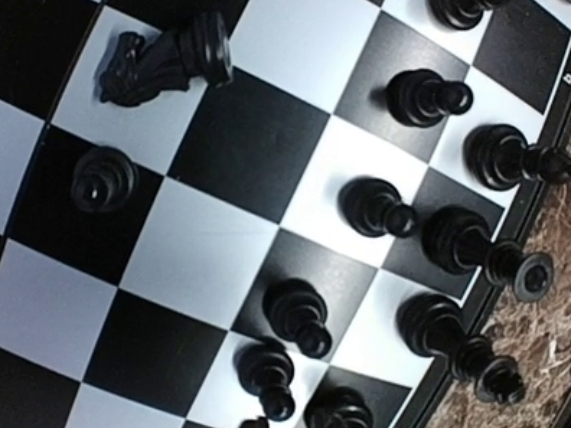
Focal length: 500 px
Depth estimate for the spot at (147,316), please. Answer in cm.
approximately 12.5 centimeters

Camera-wise, the spot at (457,219) or the spot at (516,346), which is closer?
the spot at (457,219)

Camera distance of the spot at (417,283) in cm?
approximately 13.9 centimeters

Tell me the distance from the viewpoint to the spot at (319,408). Answer in cm.
approximately 14.2 centimeters

Camera-to-spot at (368,235) range in cm?
approximately 12.8 centimeters

How much distance separates the camera from the spot at (501,77) in cm?
approximately 13.2 centimeters

